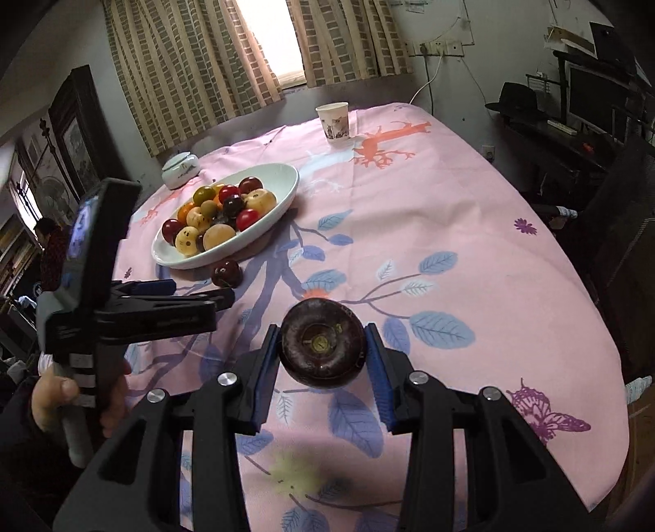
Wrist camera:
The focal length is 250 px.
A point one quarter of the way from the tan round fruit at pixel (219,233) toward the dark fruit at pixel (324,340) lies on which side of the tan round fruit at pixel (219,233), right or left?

right

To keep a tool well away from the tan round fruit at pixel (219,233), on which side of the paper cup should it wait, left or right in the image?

right

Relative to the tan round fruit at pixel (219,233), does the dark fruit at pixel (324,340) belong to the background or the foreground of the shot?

the foreground

